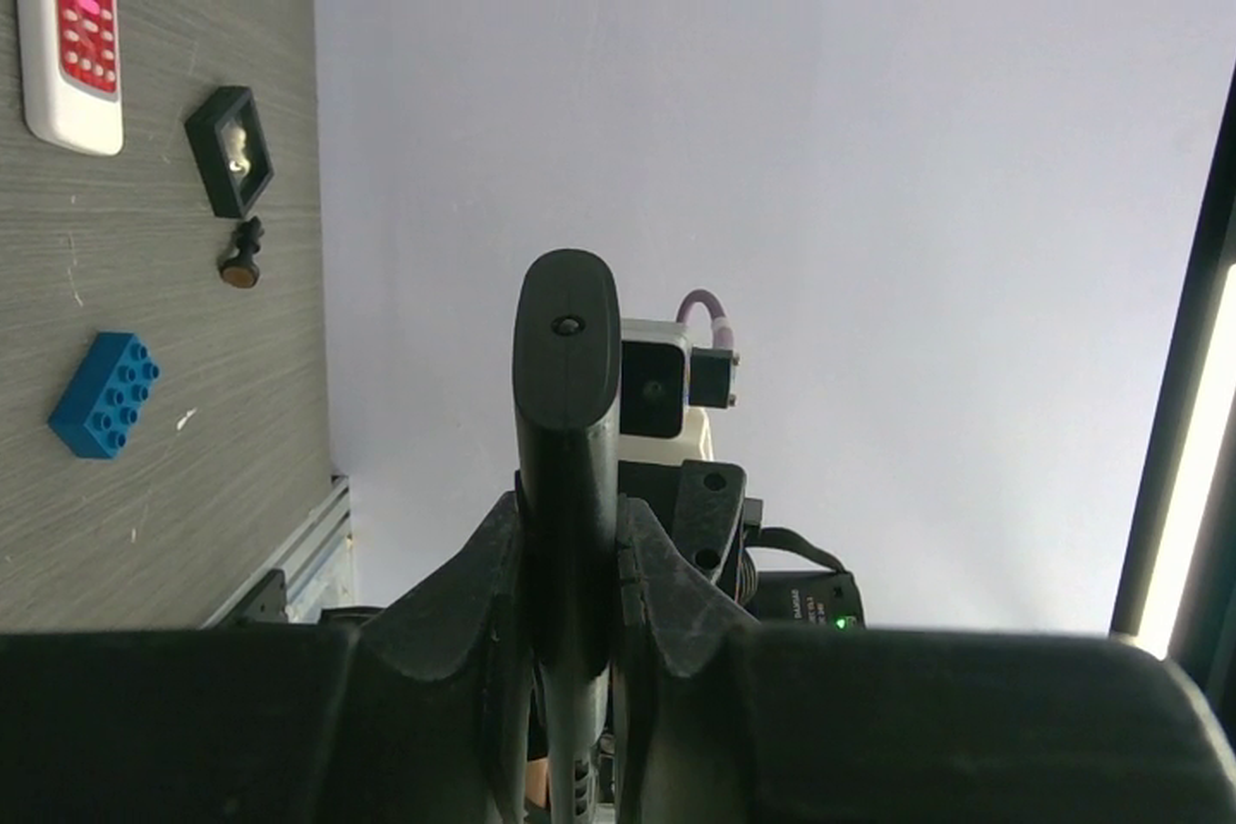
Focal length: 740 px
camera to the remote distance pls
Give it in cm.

Seen from the camera, the remote lies at a depth of 34.7 centimeters.

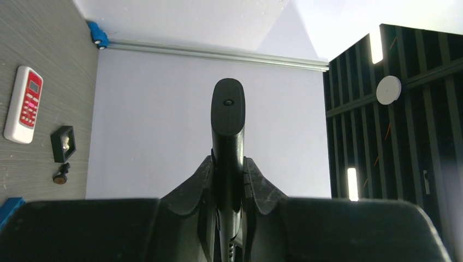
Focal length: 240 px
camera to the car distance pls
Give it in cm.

Seen from the camera, the car lies at a depth of 76.9 centimeters.

